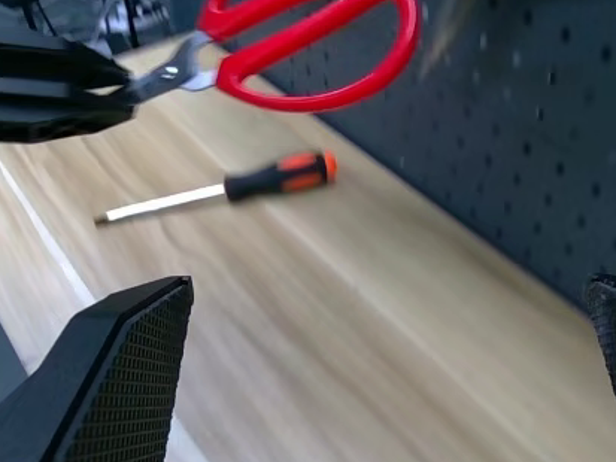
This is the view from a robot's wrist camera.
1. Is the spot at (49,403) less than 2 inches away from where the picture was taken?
Nope
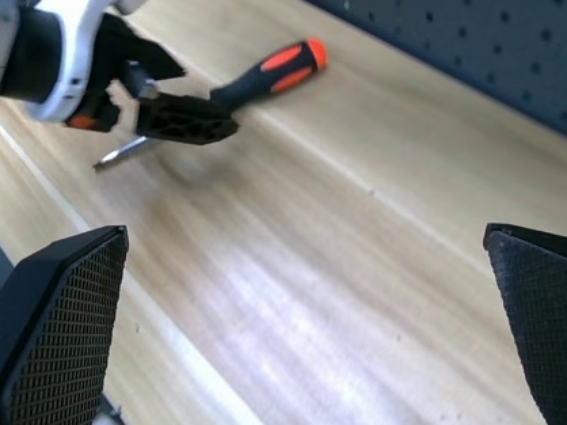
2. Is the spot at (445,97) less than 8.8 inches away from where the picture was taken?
Nope
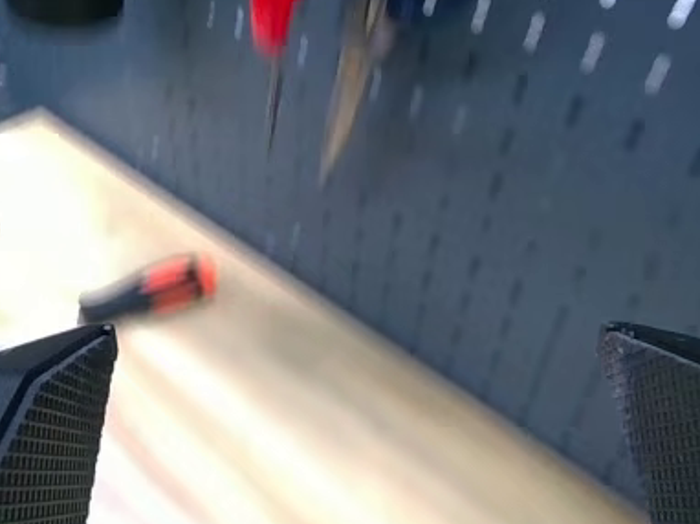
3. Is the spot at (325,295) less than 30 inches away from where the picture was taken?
Yep
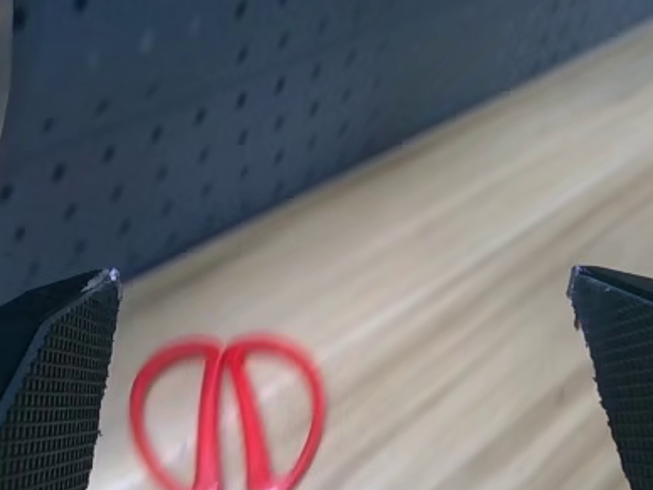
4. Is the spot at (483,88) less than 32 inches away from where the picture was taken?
Yep
